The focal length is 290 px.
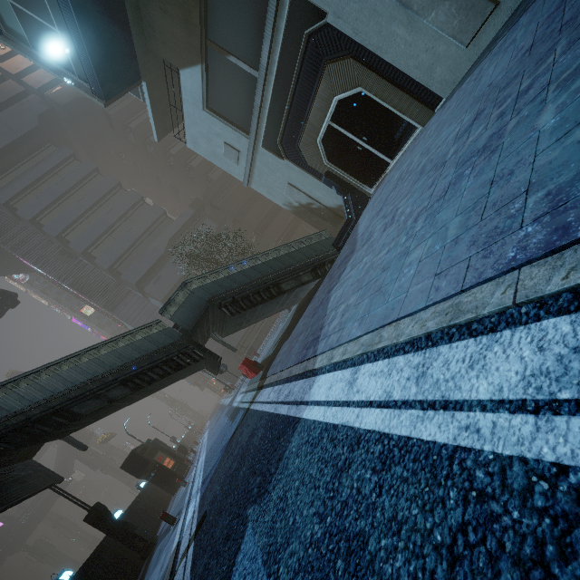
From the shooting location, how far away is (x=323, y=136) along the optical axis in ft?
39.7

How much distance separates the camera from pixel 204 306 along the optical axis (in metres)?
9.75

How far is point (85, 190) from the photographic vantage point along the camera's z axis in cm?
3156

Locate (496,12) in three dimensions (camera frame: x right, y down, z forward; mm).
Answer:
(5046, -6798, 7098)

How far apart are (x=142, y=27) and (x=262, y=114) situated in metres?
5.92

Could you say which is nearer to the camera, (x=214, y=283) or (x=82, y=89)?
(x=214, y=283)

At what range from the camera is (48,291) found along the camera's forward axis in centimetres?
5469

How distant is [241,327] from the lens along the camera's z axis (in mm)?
13852

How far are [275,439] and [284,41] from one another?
12.2 metres

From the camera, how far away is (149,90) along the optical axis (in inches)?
557

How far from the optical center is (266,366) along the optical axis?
11883 millimetres

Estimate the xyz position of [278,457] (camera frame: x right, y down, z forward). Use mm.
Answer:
(-157, 2324, 4031)

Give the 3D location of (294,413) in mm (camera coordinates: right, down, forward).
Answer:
(64, 1948, 4566)

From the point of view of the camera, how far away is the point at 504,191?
8.03ft

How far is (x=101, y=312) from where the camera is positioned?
38062 mm

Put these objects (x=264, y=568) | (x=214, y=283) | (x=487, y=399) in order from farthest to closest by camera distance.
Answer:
(x=214, y=283)
(x=264, y=568)
(x=487, y=399)

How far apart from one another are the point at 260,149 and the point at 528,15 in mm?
10775

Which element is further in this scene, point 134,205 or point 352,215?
point 134,205

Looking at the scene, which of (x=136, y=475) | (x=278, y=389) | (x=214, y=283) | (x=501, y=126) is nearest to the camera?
(x=501, y=126)

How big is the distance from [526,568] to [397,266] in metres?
3.24

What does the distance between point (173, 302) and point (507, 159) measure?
909cm

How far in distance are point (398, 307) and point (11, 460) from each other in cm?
1413

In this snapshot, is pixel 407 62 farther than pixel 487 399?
Yes
